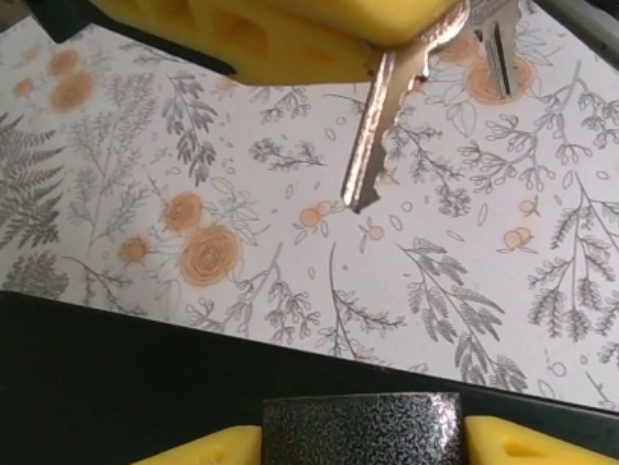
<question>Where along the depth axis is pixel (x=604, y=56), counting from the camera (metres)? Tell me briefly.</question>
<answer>The distance between the lens and pixel (x=604, y=56) is 0.331 m.</answer>
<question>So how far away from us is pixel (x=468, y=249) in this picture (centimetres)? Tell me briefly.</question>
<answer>Pixel (x=468, y=249) sits 30.3 cm from the camera.</answer>
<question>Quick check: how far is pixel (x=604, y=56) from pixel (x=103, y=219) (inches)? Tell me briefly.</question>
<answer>Pixel (x=103, y=219) lies at a distance from pixel (x=604, y=56) of about 13.0 in.</answer>
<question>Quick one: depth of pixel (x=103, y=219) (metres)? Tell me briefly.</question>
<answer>In this image, the depth of pixel (x=103, y=219) is roughly 0.404 m.</answer>
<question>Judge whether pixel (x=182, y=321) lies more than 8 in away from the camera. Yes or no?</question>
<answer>yes</answer>
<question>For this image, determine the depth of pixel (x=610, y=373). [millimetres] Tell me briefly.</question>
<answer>Pixel (x=610, y=373) has a depth from the camera of 252 mm.</answer>
